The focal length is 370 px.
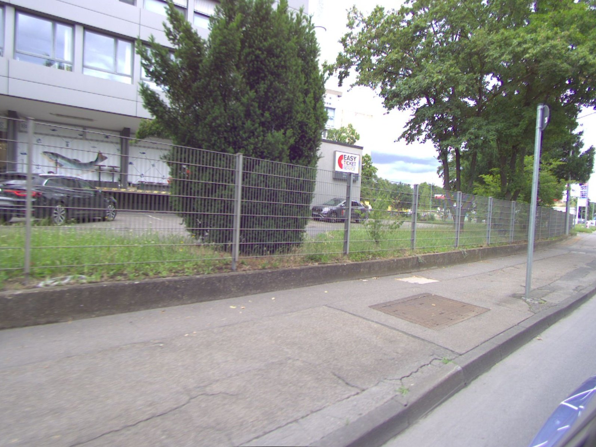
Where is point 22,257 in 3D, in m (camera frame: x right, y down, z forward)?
(-3.05, 0.36, 3.91)

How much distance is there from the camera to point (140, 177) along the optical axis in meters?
4.18

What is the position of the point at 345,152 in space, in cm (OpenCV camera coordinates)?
(343, -504, 2731)

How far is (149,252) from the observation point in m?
4.80

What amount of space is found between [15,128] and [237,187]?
16.3 m

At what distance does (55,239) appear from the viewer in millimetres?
4209

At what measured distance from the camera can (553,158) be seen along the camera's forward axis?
79.5ft

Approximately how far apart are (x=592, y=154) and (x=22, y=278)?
31.0 m

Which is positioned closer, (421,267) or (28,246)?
(28,246)

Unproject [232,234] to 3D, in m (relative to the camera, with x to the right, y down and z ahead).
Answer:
(-1.10, 0.18, 6.10)

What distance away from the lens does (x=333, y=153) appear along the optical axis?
88.2 ft

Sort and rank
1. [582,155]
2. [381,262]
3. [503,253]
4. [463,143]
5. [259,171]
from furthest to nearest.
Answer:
1. [582,155]
2. [463,143]
3. [503,253]
4. [381,262]
5. [259,171]

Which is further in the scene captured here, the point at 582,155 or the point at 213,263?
the point at 582,155

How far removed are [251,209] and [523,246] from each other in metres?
12.6

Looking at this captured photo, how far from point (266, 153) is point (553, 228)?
64.7 feet

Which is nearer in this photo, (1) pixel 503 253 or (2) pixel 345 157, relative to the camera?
(1) pixel 503 253

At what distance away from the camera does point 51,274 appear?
153 inches

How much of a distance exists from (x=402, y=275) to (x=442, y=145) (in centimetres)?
818

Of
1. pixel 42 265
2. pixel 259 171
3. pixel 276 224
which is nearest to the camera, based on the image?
pixel 42 265

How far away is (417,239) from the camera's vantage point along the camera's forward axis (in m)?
9.92

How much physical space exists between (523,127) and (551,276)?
21.1ft

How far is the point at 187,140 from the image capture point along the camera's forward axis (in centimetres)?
609

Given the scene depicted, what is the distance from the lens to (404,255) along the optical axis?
816 cm
